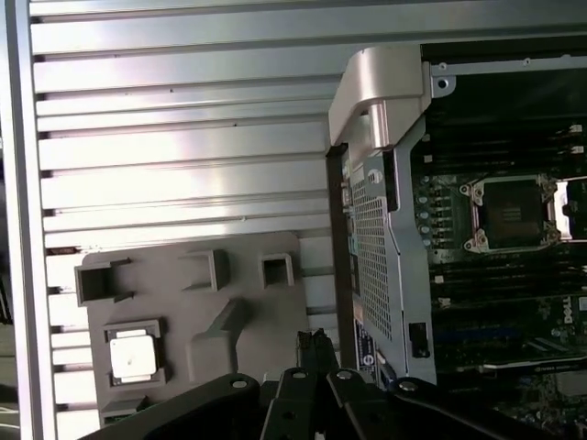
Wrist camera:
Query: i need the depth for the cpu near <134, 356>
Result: Looks like 34.6 cm.
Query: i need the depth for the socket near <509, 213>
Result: Looks like 35.6 cm.
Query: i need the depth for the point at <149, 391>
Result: Looks like 36.0 cm.
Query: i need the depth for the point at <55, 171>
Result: Looks like 36.9 cm.
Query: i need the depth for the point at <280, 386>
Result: Looks like 10.7 cm.
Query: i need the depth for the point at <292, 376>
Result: Looks like 11.7 cm.
